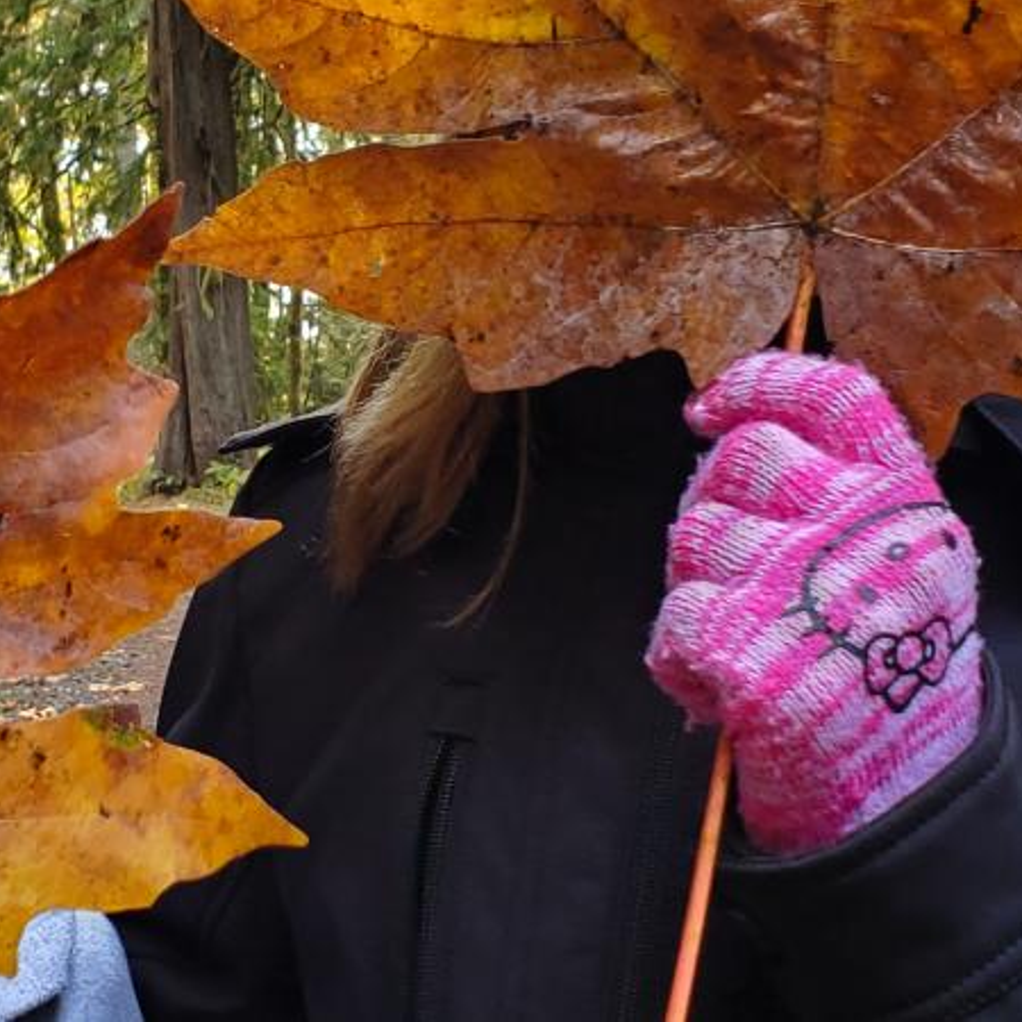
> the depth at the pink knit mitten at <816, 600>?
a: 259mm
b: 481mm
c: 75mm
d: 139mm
b
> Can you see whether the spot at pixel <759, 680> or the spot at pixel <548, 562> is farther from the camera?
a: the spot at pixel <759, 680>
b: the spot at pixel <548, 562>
b
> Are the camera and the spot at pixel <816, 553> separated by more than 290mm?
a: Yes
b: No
a
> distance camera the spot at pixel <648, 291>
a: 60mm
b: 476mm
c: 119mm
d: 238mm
b
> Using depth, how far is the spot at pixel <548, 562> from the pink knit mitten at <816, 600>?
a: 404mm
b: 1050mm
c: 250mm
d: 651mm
c
